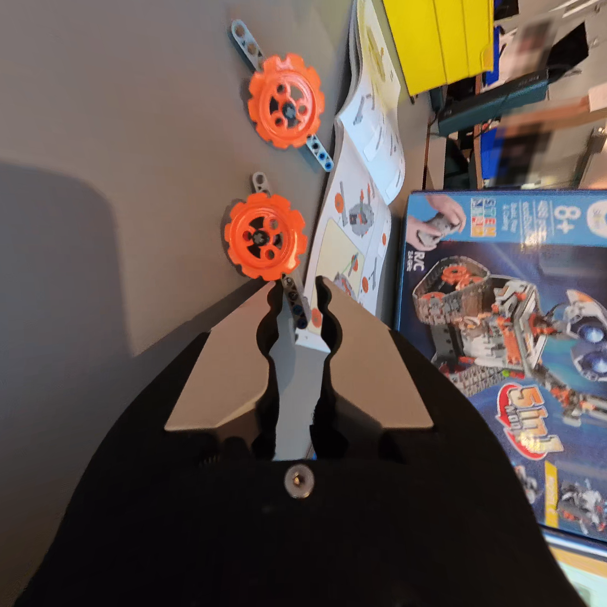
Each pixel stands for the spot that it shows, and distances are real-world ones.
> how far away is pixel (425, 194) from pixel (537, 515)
I'd say 12.6 inches.
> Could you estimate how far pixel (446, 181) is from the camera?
The depth is 84.7 inches.
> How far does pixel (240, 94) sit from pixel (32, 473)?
I get 6.9 inches.
